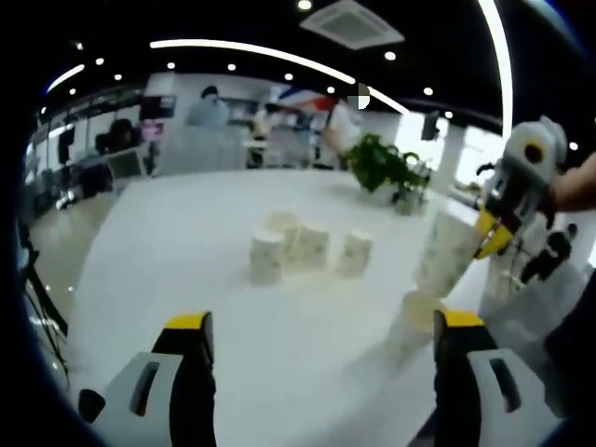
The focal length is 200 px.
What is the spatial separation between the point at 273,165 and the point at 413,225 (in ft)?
7.42

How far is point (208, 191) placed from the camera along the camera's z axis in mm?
675

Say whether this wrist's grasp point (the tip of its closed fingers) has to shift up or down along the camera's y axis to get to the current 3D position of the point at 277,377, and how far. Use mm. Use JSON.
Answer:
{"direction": "down", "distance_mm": 125}

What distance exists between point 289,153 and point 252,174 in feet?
5.68

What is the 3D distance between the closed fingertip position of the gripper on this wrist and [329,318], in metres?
0.18

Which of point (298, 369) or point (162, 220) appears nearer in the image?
point (298, 369)

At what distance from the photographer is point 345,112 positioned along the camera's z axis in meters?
1.41

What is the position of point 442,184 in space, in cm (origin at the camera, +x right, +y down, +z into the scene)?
(317.4, -112.1, 426.9)

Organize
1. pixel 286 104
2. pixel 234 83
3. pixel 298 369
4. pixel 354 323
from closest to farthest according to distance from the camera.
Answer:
pixel 298 369 < pixel 354 323 < pixel 234 83 < pixel 286 104

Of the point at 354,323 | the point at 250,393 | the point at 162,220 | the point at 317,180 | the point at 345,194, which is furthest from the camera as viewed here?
the point at 317,180

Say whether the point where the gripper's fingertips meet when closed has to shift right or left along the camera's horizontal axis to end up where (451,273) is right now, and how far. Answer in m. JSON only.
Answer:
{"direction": "right", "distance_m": 0.137}

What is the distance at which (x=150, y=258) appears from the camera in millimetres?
294

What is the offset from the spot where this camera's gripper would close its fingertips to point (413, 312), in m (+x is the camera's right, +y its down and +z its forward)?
(0.113, 0.046, 0.071)

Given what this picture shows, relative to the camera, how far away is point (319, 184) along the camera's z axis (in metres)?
1.00

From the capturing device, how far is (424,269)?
18.9cm

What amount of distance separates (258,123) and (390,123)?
12.147 feet

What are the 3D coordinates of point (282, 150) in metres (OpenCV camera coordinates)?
(-0.498, -1.089, 2.582)

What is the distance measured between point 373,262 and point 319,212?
0.28 meters

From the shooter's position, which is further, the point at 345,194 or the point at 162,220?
the point at 345,194

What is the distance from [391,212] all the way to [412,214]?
0.11m

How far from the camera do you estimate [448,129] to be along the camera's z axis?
3.84 m

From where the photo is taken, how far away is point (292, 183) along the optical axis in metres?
0.94

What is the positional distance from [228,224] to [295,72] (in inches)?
221.93

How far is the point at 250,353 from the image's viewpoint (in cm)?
20.4

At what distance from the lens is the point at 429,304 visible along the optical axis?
0.21m

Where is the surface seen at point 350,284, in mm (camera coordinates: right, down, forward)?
(61, 105, 363)

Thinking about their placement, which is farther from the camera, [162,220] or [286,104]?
[286,104]
